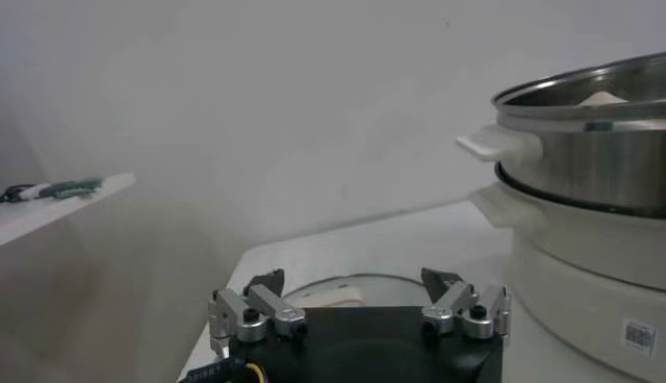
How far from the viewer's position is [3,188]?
639 mm

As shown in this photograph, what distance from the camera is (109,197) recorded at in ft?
2.129

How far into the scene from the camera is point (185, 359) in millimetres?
765

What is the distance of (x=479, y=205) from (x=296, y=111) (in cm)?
39.0

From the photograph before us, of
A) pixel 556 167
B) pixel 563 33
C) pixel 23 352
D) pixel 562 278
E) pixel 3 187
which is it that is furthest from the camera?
pixel 23 352

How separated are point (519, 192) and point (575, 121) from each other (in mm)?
79

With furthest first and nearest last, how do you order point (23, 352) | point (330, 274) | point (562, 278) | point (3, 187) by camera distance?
point (23, 352)
point (3, 187)
point (330, 274)
point (562, 278)

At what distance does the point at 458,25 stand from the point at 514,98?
27.6 centimetres

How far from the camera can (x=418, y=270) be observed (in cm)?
47.6

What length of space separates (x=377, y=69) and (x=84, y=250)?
67.0cm

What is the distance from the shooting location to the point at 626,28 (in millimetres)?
576

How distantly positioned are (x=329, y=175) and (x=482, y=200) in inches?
14.12

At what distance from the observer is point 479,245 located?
505mm

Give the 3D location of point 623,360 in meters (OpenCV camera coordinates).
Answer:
(0.219, 0.126, 0.258)

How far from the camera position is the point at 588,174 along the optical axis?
23.5 centimetres

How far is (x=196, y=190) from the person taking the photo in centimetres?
65.3

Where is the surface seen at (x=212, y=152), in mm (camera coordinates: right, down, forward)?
(-229, -78, 633)

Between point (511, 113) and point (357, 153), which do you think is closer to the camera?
point (511, 113)

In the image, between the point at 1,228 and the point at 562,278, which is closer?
the point at 562,278

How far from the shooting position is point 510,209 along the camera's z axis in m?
0.294

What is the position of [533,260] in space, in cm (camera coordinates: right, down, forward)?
(18.3, 6.1, 31.5)

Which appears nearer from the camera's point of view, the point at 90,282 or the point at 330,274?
the point at 330,274

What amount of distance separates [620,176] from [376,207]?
47.0 cm
